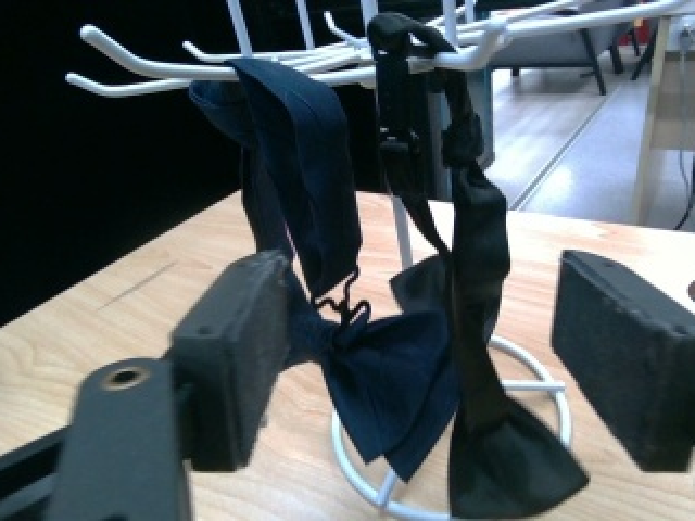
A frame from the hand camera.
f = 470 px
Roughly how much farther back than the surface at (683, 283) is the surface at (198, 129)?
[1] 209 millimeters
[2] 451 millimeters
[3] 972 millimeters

3

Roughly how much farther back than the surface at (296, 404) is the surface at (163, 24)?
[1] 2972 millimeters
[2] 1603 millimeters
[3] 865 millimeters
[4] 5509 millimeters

3

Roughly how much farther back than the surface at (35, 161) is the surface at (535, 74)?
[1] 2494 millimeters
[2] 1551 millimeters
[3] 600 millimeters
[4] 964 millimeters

1

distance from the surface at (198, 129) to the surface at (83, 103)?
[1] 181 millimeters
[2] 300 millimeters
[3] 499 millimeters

2

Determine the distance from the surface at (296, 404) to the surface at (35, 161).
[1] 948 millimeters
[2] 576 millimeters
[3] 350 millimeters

1

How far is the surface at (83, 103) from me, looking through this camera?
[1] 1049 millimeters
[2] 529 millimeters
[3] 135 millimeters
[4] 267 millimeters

1

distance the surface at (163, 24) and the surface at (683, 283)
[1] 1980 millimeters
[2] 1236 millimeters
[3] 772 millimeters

2

